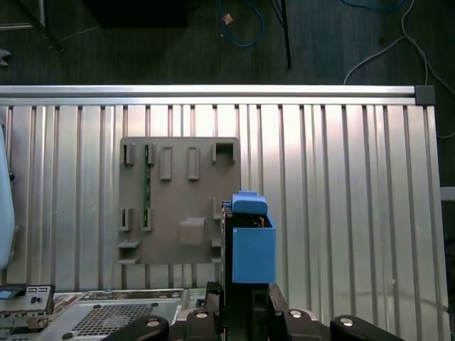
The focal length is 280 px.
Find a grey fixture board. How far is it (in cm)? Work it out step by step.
Pixel: (178, 179)
Endpoints: (179, 137), (179, 263)
Size in pixels = 263 - 137 = 126 px
Actual size: about 21.5 cm
Depth = focal length * actual size / size in pixels = 280 * 21.5 / 126 = 47.8 cm
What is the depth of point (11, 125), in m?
0.48
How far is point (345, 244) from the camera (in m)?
0.50
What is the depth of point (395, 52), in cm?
141.4
